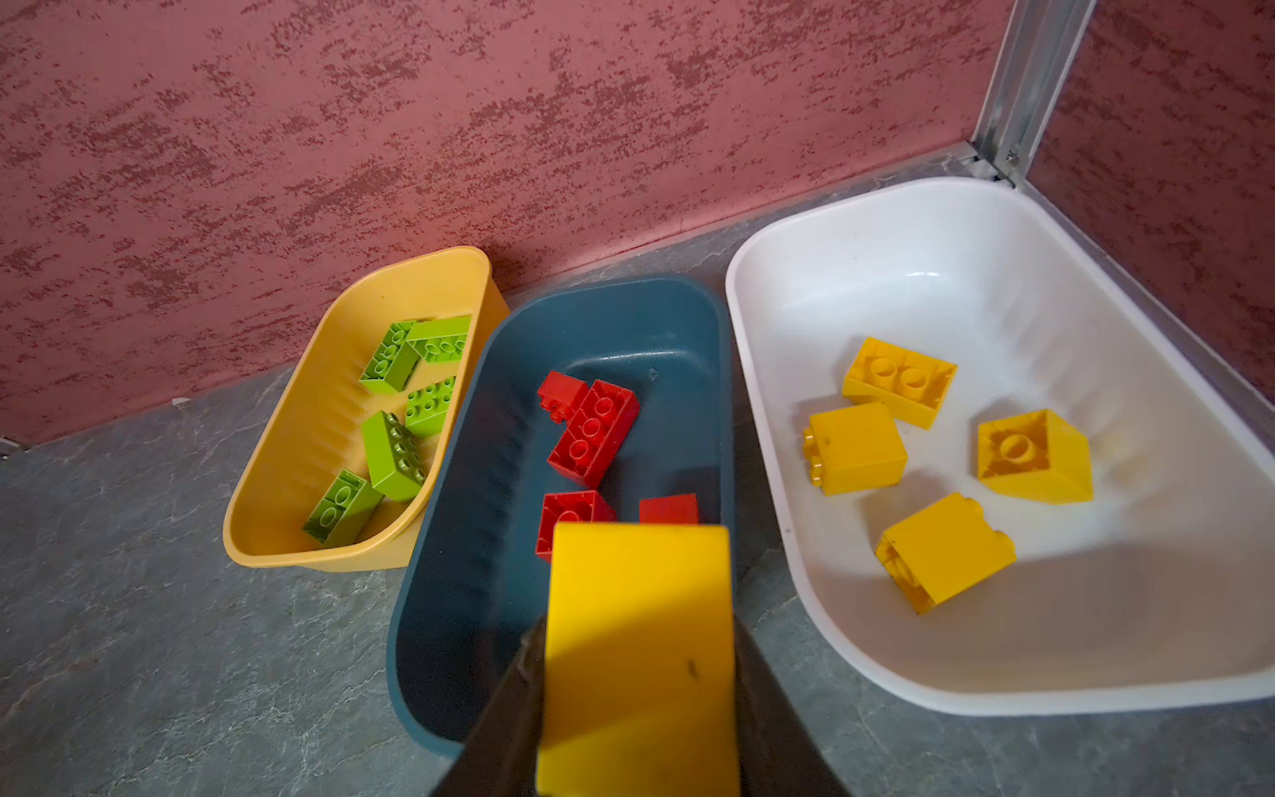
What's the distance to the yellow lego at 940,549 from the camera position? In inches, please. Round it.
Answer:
It's about 8 inches away.
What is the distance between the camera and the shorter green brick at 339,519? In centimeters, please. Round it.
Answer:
32 centimeters.
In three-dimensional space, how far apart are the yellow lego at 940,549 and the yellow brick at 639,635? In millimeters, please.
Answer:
My estimate is 178 millimeters.
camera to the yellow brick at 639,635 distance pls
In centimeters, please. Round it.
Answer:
Roughly 8 centimeters.
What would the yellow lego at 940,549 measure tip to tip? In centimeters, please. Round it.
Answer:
It comes to about 5 centimeters.
